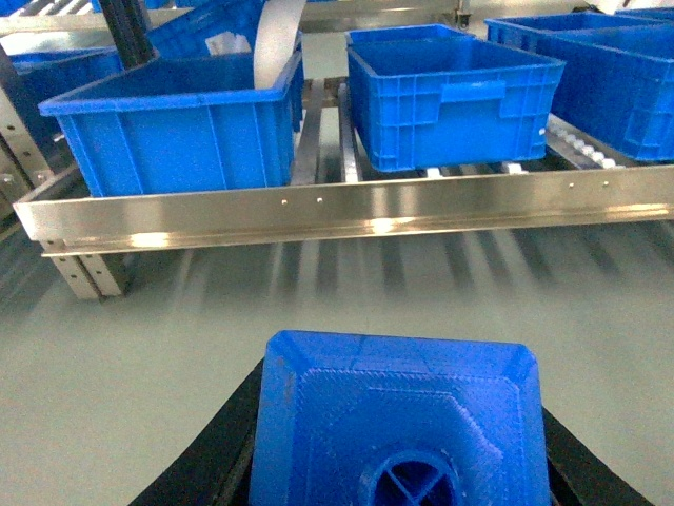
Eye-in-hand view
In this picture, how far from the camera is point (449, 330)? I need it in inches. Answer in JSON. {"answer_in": 35.8}
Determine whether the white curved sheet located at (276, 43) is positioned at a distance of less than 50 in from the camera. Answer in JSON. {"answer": true}
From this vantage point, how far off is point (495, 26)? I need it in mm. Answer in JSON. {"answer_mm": 1268}
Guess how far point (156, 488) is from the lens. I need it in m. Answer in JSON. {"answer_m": 0.061}
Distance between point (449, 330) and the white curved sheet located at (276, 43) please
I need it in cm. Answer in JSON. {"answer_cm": 74.5}
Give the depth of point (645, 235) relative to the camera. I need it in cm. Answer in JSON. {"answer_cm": 112.5}
